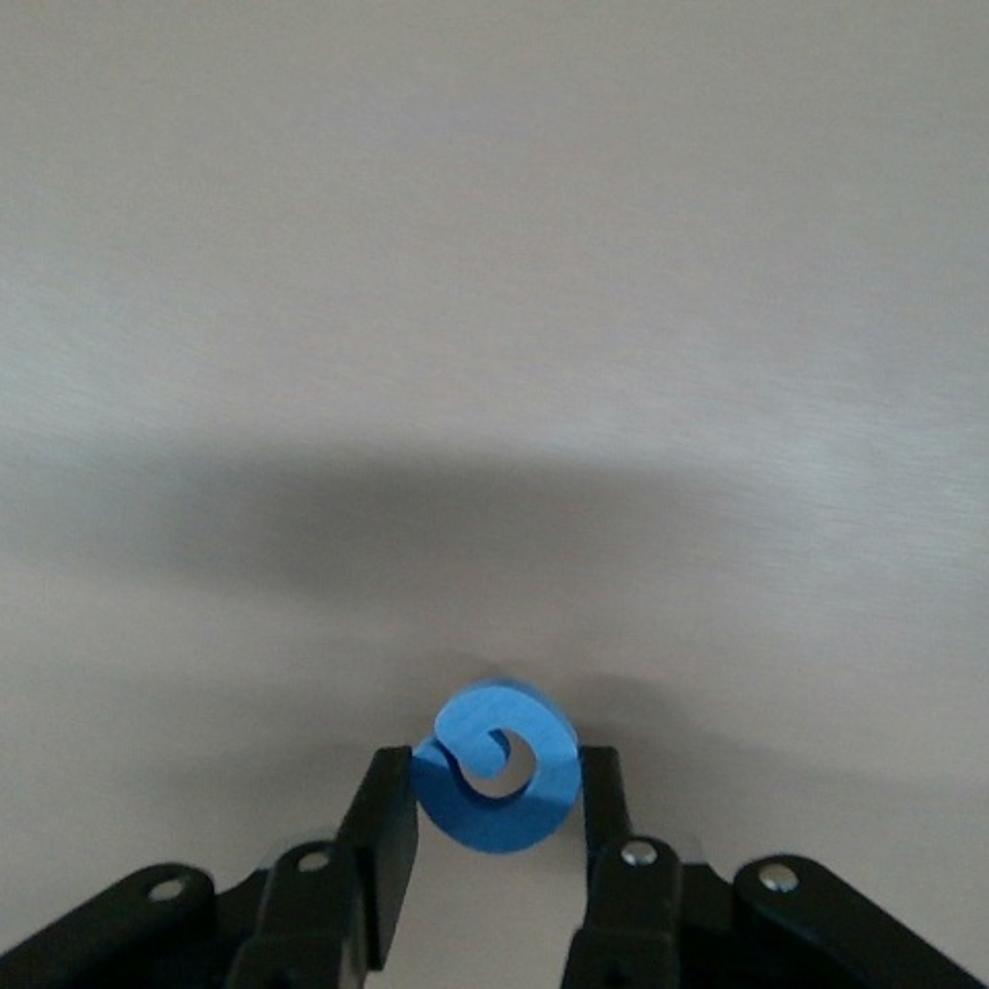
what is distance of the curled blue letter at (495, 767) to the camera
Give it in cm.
15 centimetres

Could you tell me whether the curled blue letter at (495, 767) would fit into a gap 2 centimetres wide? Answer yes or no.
no

